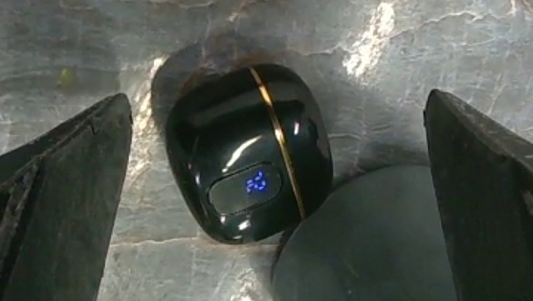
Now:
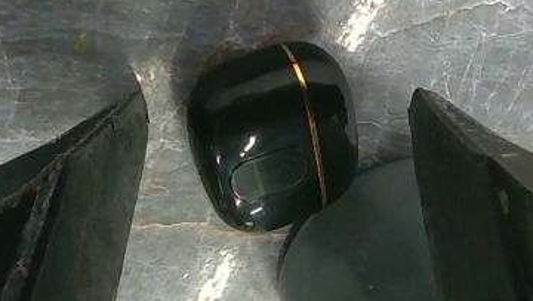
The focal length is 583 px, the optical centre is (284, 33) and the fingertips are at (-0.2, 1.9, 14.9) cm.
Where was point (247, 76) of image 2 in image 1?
[220, 98]
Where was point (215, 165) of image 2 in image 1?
[194, 183]
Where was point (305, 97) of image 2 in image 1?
[273, 116]
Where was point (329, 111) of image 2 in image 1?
[298, 128]
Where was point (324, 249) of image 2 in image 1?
[311, 257]
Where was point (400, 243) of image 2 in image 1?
[381, 249]
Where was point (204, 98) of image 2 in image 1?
[182, 120]
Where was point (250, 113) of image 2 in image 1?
[223, 133]
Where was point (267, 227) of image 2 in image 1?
[255, 238]
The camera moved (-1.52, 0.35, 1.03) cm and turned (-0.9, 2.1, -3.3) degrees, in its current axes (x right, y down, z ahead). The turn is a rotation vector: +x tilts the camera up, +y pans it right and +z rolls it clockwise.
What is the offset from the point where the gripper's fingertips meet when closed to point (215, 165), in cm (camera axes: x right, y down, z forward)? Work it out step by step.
Same point in image 1: (194, 183)
Lens distortion: small
With the camera's turn undone = (194, 183) rotated by (0.9, -2.1, 3.3) degrees = (164, 168)
Parallax in x = 164 - 215 = -51 px
Pixels from centre = 164 - 284 = -120 px
Depth = (focal length * move right - pixels from centre * move ahead) / parallax = (583 * (-1.52) - (-120) * 1.03) / (-51) = (-886.16 - (-123.6)) / (-51) = -762.56 / (-51) = 15.0 cm
Right of the camera = (x - centre x) * depth / focal length = (215 - 284) * 15.0 / 583 = -1.8 cm
Down from the camera = (y - centre y) * depth / focal length = (165 - 33) * 15.0 / 583 = 3.4 cm
Offset = (right, down, depth) - fingertips = (-1.8, 3.4, 15.0) - (-0.2, 1.9, 14.9) = (-1.6, 1.5, 0.1) cm
If I closed now, would that point be between the fingertips? yes
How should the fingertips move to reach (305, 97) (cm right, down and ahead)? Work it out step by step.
Same point in image 1: (273, 116)
Lens distortion: small
With the camera's turn undone = (273, 116) rotated by (0.9, -2.1, 3.3) degrees = (247, 105)
Parallax in x = 247 - 305 = -58 px
Pixels from centre = 247 - 284 = -37 px
Depth = (focal length * move right - pixels from centre * move ahead) / parallax = (583 * (-1.52) - (-37) * 1.03) / (-58) = (-886.16 - (-38.11)) / (-58) = -848.05 / (-58) = 14.6 cm
Right of the camera = (x - centre x) * depth / focal length = (305 - 284) * 14.6 / 583 = 0.5 cm
Down from the camera = (y - centre y) * depth / focal length = (97 - 33) * 14.6 / 583 = 1.6 cm
Offset = (right, down, depth) - fingertips = (0.5, 1.6, 14.6) - (-0.2, 1.9, 14.9) = (0.7, -0.3, -0.3) cm
If I closed now, would that point be between the fingertips? yes
